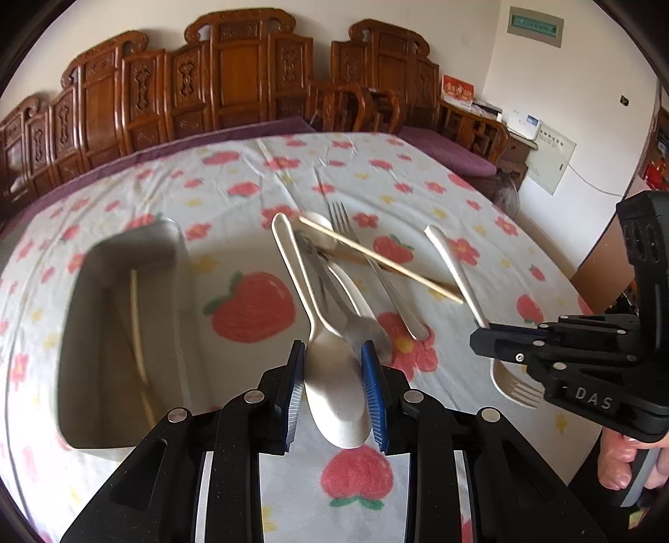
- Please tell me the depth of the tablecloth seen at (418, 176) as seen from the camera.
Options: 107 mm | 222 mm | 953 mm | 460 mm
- 460 mm
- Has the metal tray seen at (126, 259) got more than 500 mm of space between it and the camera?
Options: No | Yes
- No
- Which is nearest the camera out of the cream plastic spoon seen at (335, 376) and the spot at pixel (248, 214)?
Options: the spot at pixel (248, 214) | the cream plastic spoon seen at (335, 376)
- the cream plastic spoon seen at (335, 376)
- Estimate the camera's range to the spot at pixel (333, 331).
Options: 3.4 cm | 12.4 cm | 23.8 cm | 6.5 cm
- 12.4 cm
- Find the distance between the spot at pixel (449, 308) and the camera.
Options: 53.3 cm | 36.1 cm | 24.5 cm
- 24.5 cm
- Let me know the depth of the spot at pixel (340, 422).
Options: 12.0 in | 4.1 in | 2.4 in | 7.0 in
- 4.1 in
